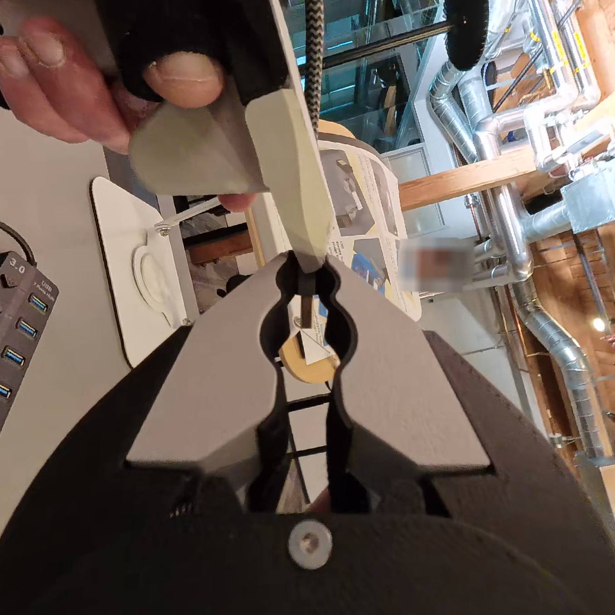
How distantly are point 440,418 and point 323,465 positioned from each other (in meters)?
4.93

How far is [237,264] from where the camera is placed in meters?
4.16

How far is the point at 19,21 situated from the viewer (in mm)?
118

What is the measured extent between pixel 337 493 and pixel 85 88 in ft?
0.88

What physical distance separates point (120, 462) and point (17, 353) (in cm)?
22.4

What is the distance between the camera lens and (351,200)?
508 mm

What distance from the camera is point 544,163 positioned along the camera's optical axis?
234.9 cm

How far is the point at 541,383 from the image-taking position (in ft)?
12.23

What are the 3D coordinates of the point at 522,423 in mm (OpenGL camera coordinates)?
(42, -22, -72)

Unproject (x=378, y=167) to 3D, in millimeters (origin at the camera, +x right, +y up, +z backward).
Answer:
(118, 233, -594)

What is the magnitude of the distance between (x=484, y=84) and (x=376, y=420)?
4404 millimetres

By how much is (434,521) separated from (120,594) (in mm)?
42

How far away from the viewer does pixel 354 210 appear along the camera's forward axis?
51.1 centimetres

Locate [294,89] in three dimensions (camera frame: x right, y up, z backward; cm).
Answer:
(-0.4, 5.9, -9.6)

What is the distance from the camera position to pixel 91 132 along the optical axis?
0.13 metres

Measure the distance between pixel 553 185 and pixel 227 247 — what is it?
2769 mm

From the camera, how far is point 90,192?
0.38m

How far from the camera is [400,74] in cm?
439.3
